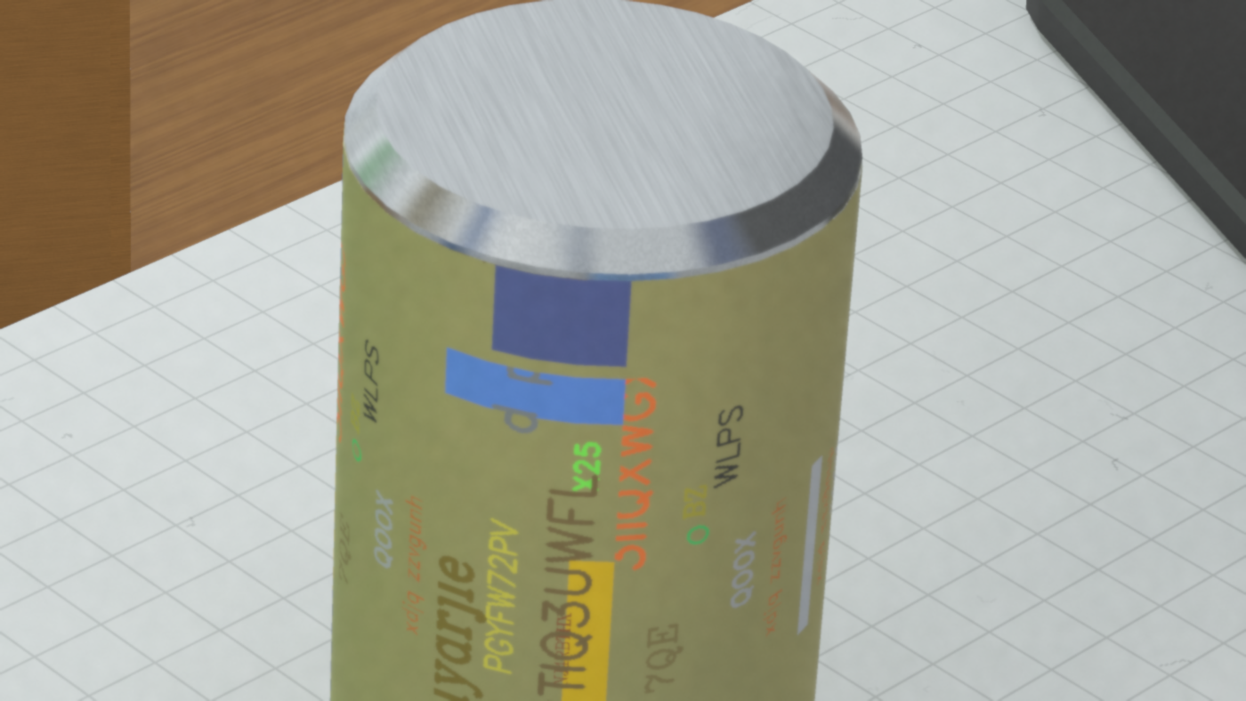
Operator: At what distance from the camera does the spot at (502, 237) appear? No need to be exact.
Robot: 24 in
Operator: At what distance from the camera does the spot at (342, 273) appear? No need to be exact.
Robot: 25 in
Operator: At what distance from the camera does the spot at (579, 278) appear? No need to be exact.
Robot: 24 in
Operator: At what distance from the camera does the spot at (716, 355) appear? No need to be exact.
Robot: 24 in
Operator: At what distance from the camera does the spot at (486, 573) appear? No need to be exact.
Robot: 25 in
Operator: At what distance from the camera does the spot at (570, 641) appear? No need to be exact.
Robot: 25 in
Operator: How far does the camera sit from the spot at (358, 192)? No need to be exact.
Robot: 24 in
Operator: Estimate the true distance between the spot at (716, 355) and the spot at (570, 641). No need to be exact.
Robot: 2 in
